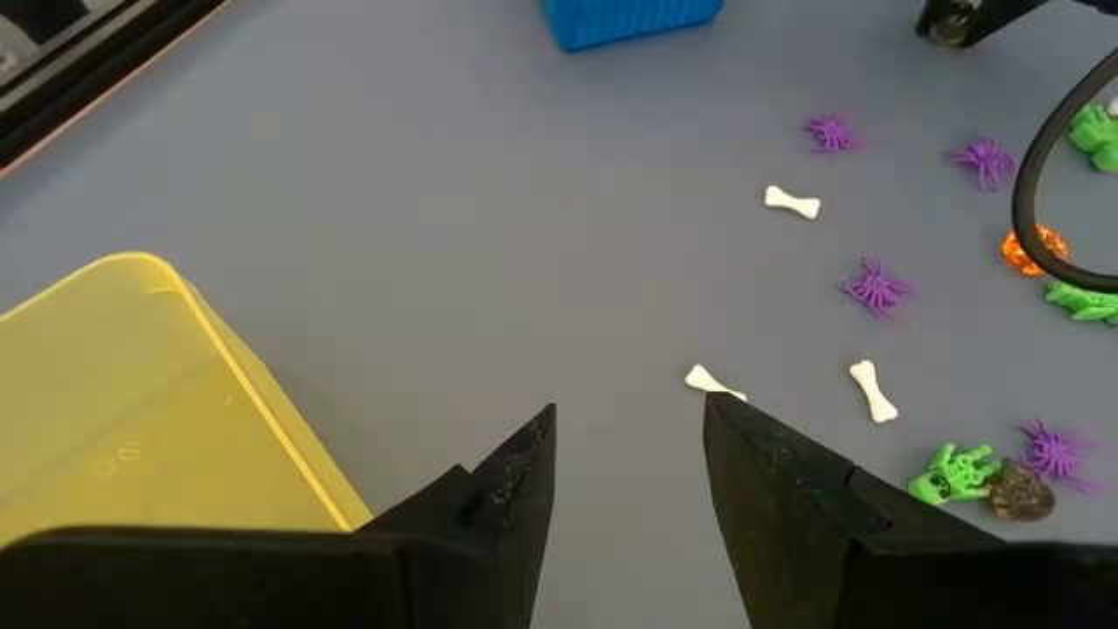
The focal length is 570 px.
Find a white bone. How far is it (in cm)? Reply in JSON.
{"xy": [883, 411], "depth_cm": 22.5}
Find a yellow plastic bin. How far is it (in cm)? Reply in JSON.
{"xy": [158, 435], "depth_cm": 21.6}
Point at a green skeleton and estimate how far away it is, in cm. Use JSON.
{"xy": [952, 481], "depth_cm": 20.9}
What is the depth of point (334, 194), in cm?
26.1
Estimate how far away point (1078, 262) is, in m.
0.256
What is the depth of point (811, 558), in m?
0.064
